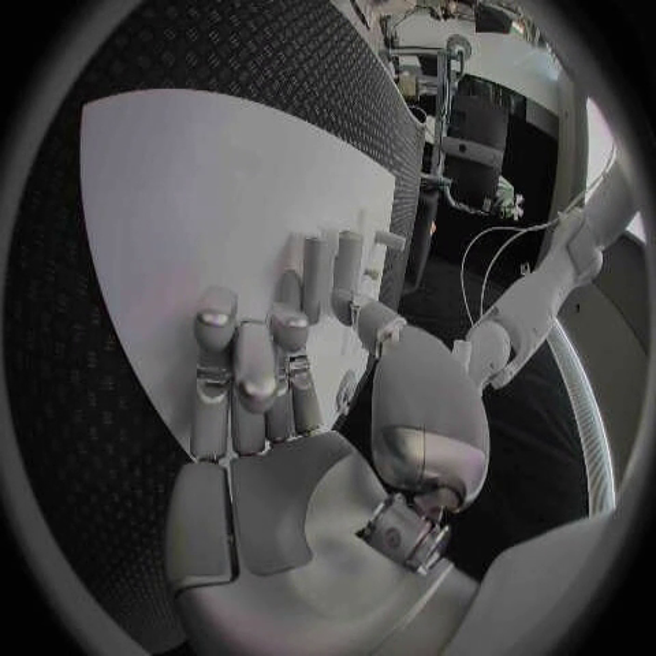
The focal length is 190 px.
Operator: What's the z-distance of point (161, 413) from the camera (m)?
Robot: Close to 0.072 m.
Operator: what depth is point (290, 207) at
Give it in m.
Robot: I'd say 0.112 m.
Operator: From this vantage point, how far off is point (328, 360) (m)?
Robot: That's 0.239 m.
